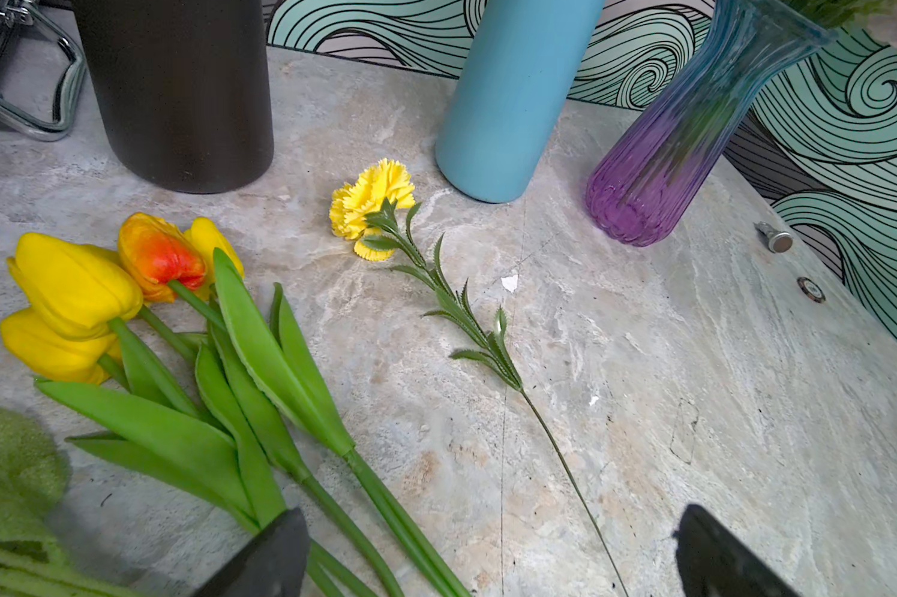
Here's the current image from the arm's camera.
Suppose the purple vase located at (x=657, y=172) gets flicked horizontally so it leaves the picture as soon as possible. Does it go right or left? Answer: right
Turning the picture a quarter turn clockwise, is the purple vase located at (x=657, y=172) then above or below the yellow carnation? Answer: below
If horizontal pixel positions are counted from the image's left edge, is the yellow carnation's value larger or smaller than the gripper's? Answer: smaller
